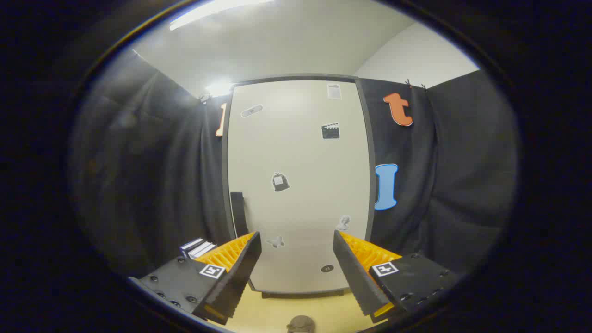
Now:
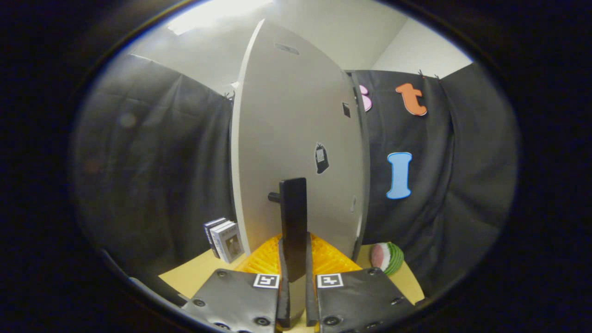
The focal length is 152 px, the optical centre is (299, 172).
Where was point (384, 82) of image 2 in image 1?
[373, 91]
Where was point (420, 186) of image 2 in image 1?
[405, 196]
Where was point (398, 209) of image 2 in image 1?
[385, 219]
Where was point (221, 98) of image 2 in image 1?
[194, 101]
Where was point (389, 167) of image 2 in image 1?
[376, 178]
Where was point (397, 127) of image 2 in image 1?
[384, 138]
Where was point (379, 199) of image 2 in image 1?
hidden
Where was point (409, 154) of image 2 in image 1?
[395, 165]
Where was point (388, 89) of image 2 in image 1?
[377, 98]
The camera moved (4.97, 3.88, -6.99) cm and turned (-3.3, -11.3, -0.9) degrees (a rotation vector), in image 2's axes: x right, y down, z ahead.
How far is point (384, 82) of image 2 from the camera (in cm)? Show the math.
Same point in image 1: (373, 91)
Lens distortion: too large to triangulate
Depth ~ 65.5 cm
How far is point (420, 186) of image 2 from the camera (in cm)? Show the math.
Same point in image 1: (405, 196)
Lens distortion: too large to triangulate
Depth ~ 65.3 cm
